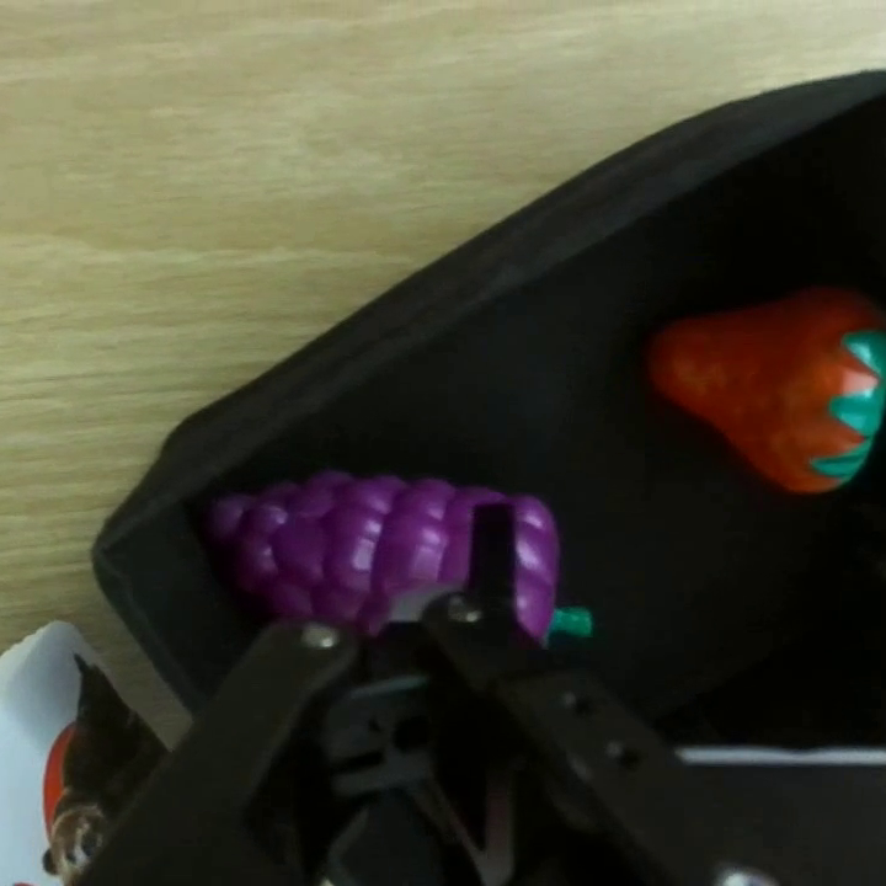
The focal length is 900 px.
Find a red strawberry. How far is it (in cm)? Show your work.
Position in the image: (761, 382)
Opposite edges: (721, 311), (876, 436)
Size in the image = sqrt((876 - 721)**2 + (436 - 311)**2) = 199 px
Real size ~ 4.2 cm
Distance from the camera = focal length * real size / size in the image = 900 * 4.2 / 199 = 19.0 cm
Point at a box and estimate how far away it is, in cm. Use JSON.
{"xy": [539, 247], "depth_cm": 15.4}
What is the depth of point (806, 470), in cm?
18.8
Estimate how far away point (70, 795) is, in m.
0.186
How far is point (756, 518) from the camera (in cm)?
23.0
